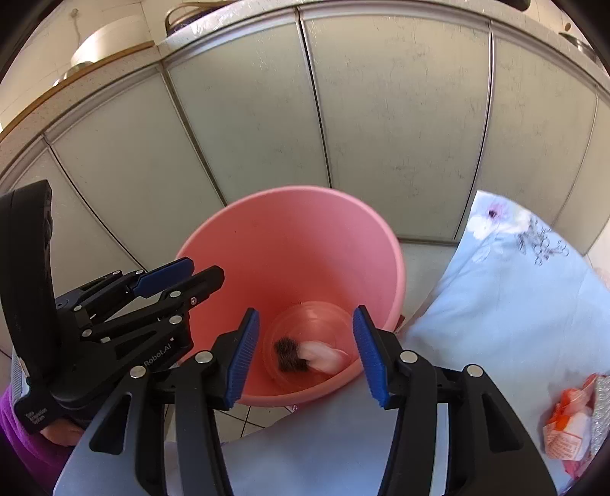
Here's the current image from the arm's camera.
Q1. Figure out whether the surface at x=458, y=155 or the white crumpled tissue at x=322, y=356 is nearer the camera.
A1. Pretty sure it's the white crumpled tissue at x=322, y=356.

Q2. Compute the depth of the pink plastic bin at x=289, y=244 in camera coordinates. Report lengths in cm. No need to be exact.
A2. It's 31 centimetres away.

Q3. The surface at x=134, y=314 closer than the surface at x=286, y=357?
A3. yes

